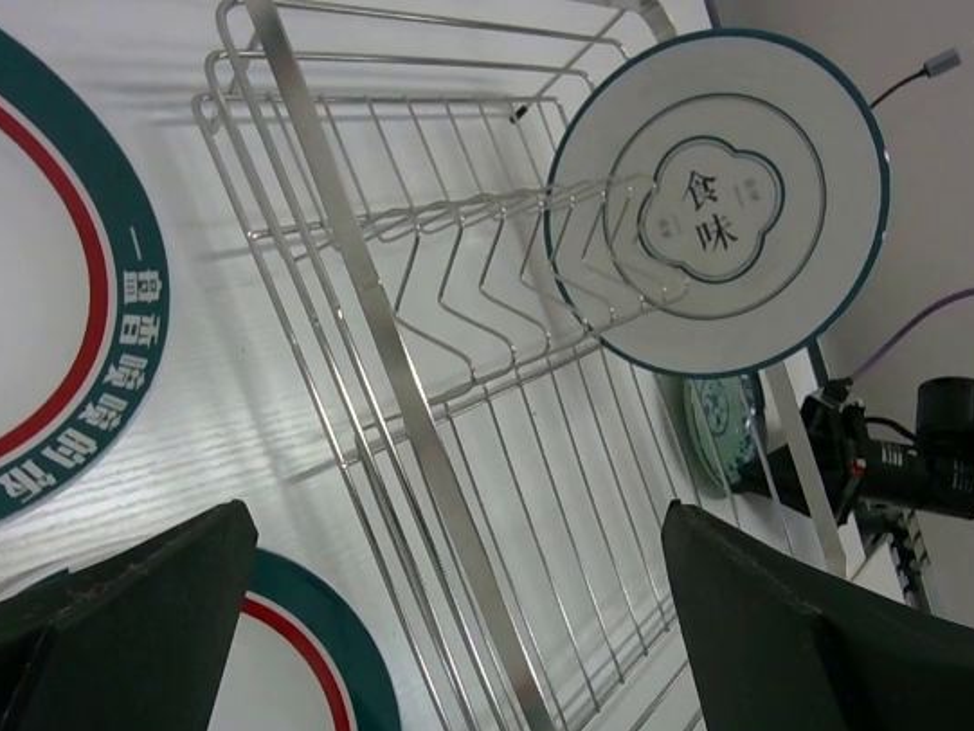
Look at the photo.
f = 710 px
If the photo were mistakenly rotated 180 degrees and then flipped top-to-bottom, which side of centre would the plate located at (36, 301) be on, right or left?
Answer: Right.
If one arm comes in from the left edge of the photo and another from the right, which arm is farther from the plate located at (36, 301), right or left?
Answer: Right.
